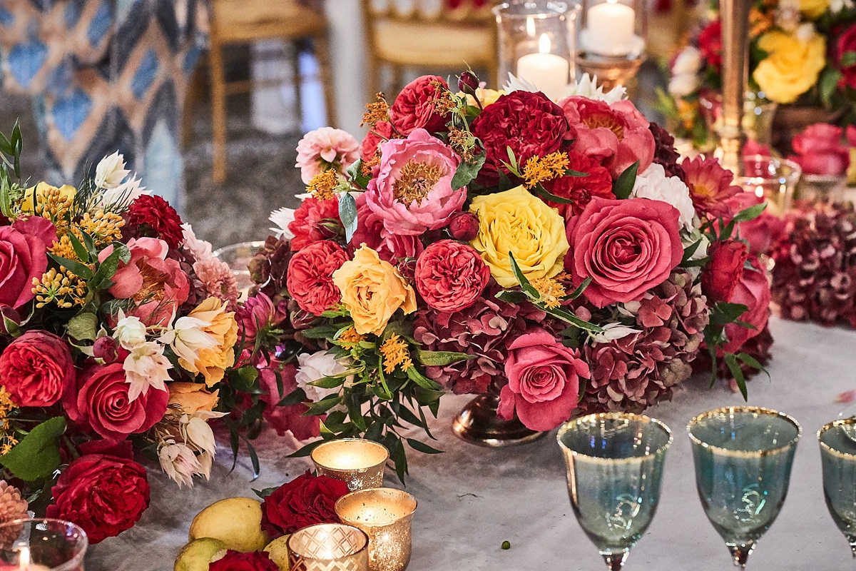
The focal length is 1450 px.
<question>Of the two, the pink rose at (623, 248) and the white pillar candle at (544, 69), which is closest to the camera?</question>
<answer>pink rose</answer>
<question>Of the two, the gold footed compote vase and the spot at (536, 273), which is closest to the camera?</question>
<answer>spot at (536, 273)</answer>
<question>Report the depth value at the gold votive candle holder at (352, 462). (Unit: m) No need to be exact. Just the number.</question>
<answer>1.2</answer>
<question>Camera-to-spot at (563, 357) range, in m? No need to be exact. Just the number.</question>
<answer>1.2</answer>
